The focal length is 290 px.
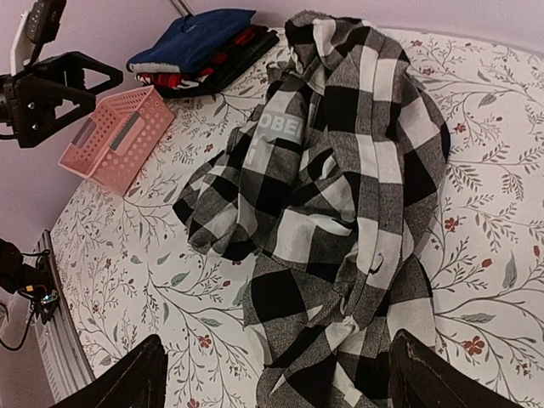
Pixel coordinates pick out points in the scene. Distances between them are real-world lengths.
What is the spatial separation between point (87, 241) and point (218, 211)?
0.364 m

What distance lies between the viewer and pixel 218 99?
493 mm

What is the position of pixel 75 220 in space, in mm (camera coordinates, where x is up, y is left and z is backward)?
(-41, 448, -549)

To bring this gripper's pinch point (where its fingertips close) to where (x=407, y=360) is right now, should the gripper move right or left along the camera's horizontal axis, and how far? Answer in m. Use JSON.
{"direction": "right", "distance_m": 0.042}

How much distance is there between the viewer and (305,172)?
289mm

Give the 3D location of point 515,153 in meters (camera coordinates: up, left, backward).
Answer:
(0.049, -0.241, -0.216)

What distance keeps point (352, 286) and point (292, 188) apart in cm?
12.9

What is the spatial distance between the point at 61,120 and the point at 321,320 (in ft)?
0.909

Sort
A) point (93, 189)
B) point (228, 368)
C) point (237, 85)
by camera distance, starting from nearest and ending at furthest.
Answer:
point (228, 368) → point (237, 85) → point (93, 189)

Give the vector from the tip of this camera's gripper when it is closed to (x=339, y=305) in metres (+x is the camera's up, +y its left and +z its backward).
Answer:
(-0.021, -0.046, -0.100)

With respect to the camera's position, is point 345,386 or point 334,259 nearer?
point 345,386

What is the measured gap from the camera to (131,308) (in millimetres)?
341

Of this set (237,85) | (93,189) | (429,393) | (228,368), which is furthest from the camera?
(93,189)

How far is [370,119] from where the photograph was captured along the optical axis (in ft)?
0.682

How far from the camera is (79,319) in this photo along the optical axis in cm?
38.3

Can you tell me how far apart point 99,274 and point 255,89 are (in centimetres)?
40.1

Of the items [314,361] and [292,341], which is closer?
[314,361]

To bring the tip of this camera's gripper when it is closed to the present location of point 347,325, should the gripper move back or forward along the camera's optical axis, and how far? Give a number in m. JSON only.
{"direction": "forward", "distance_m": 0.092}

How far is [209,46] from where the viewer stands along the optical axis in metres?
0.444

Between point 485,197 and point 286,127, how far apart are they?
209mm

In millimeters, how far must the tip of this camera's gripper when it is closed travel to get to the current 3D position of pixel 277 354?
137

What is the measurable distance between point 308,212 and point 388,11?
1.327 feet

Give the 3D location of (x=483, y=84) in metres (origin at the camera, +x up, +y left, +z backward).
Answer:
(0.143, -0.254, -0.267)

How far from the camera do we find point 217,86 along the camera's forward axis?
1.597ft

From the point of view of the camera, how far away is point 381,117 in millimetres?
208

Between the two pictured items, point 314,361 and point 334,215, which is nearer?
point 314,361

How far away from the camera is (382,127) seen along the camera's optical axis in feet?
0.687
